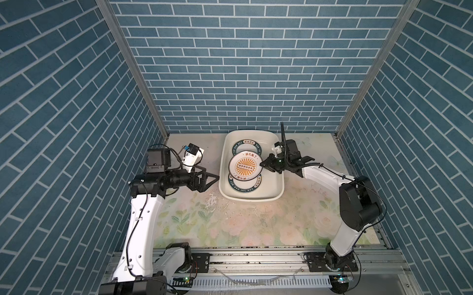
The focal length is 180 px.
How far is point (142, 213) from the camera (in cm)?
42.7
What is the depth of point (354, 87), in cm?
101.7
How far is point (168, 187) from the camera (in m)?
0.51
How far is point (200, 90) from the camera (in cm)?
101.8
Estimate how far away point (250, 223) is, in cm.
85.6
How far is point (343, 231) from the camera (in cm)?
57.7
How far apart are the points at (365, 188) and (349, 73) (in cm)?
71.4
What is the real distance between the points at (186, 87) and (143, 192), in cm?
71.7
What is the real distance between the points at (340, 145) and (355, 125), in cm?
18.0
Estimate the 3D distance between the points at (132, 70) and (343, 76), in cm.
108.0
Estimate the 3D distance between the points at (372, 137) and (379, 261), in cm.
57.6
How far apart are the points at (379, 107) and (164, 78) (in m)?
1.11
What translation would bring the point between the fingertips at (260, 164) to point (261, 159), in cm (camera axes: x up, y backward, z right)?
2.6, -0.9, 0.8
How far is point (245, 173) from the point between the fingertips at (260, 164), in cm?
8.6
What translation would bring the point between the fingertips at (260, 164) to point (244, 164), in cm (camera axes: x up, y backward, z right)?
-0.1, -2.8, -8.2
